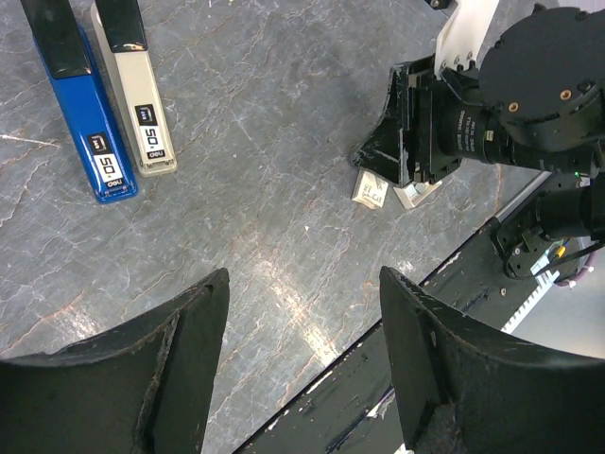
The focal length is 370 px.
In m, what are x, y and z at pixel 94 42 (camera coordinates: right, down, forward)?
(-0.179, -0.155, 0.305)

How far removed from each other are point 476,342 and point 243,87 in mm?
334

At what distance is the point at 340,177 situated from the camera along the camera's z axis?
0.387 m

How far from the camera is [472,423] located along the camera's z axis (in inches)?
2.63

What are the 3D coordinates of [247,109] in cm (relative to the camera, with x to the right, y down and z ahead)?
(-5.8, -11.3, 35.3)

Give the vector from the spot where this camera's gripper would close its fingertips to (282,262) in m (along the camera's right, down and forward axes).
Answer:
(-0.023, 0.013, 0.204)

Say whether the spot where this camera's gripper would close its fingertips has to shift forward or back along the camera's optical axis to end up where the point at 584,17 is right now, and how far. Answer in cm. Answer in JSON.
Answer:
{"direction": "forward", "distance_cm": 2.0}

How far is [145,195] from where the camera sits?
31.0 cm

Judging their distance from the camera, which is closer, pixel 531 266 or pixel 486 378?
pixel 486 378

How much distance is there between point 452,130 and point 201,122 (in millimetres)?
214

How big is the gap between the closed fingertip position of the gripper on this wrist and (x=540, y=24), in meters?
0.171

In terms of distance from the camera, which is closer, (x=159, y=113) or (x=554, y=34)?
(x=554, y=34)

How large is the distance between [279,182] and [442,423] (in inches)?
11.73

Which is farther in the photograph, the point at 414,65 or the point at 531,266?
the point at 531,266

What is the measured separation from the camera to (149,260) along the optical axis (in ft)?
1.007

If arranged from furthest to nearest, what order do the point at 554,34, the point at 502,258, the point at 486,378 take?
the point at 502,258
the point at 554,34
the point at 486,378

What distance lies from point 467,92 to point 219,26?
23.5 centimetres

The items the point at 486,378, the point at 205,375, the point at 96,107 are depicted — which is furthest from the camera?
the point at 96,107

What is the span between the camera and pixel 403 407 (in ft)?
0.373

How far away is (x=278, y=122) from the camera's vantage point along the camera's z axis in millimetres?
365

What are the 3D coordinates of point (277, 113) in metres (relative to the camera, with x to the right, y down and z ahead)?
(-0.030, -0.113, 0.365)

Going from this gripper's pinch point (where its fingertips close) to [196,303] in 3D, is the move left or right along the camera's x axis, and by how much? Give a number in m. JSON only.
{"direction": "left", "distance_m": 0.030}

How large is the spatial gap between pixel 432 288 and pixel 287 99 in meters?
0.259

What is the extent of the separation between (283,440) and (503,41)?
1.144 ft

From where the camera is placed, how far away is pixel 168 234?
1.034 feet

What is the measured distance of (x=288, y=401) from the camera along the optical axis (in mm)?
343

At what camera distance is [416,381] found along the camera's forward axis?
0.100 meters
